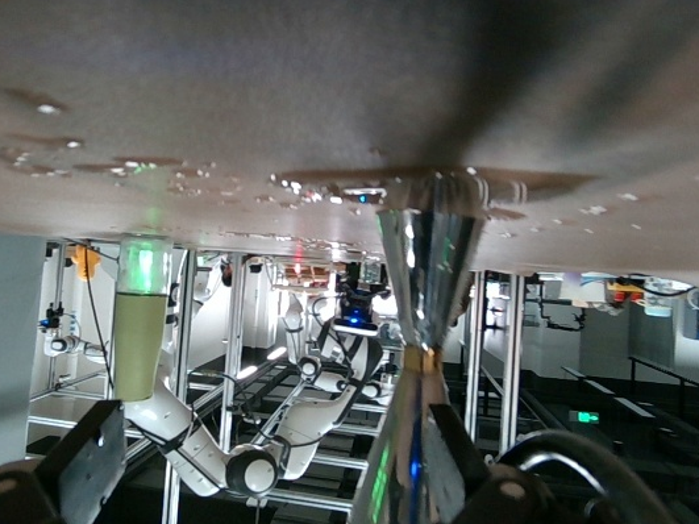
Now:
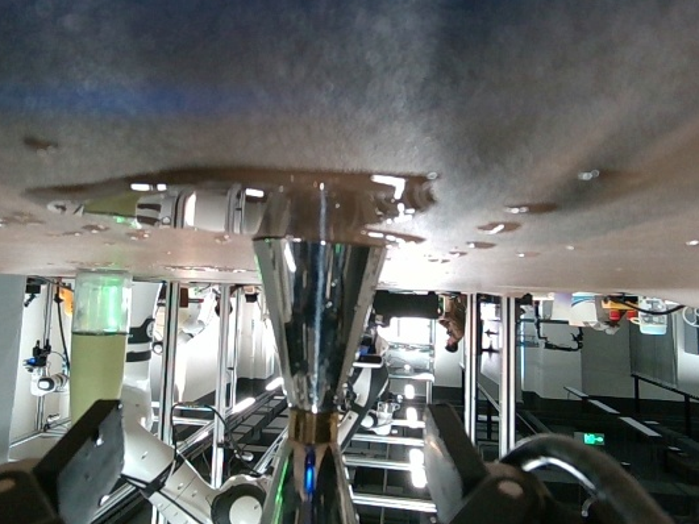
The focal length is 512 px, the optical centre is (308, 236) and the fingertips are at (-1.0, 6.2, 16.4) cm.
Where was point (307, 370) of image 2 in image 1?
[425, 316]
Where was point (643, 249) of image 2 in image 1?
[694, 230]
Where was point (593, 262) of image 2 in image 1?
[638, 240]
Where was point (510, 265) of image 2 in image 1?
[565, 241]
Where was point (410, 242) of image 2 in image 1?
[505, 218]
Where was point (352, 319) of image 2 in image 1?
[456, 278]
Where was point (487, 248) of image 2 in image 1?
[568, 224]
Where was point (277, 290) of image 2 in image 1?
[398, 252]
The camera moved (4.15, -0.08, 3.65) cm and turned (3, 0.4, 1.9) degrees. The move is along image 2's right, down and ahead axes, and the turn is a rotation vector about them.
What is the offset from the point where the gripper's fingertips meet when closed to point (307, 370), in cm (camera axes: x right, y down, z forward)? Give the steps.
Match in image 1: (425, 316)
Lens distortion: small
Without the rotation = (425, 316) rotated by (-3, -0.4, -1.9) degrees = (425, 340)
Parallax in x = 425 - 307 = 118 px
Pixels from centre = 425 - 308 = 117 px
Depth = (focal length * move right - pixels from centre * move ahead) / parallax = (512 * 4.15 - 117 * 3.65) / 118 = (2124.8 - 427.05) / 118 = 1697.75 / 118 = 14.4 cm
Right of the camera = (x - centre x) * depth / focal length = (307 - 308) * 14.4 / 512 = 0.0 cm
Down from the camera = (y - centre y) * depth / focal length = (370 - 236) * 14.4 / 512 = 3.8 cm
From the fingertips = (right, down, depth) - fingertips = (0.0, 3.8, 14.4) - (-1.0, 6.2, 16.4) = (1.0, -2.4, -2.0) cm
Between the fingers? no
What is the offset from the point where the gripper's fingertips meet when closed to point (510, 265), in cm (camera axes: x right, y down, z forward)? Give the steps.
Match in image 1: (565, 241)
Lens distortion: small
Without the rotation = (565, 241) rotated by (-3, -0.4, -1.9) degrees = (561, 259)
Parallax in x = 561 - 510 = 51 px
Pixels from centre = 561 - 308 = 253 px
Depth = (focal length * move right - pixels from centre * move ahead) / parallax = (512 * 4.15 - 253 * 3.65) / 51 = (2124.8 - 923.45) / 51 = 1201.35 / 51 = 23.6 cm
Right of the camera = (x - centre x) * depth / focal length = (510 - 308) * 23.6 / 512 = 9.3 cm
Down from the camera = (y - centre y) * depth / focal length = (265 - 236) * 23.6 / 512 = 1.3 cm
From the fingertips = (right, down, depth) - fingertips = (9.3, 1.3, 23.6) - (-1.0, 6.2, 16.4) = (10.3, -4.9, 7.2) cm
Between the fingers? no
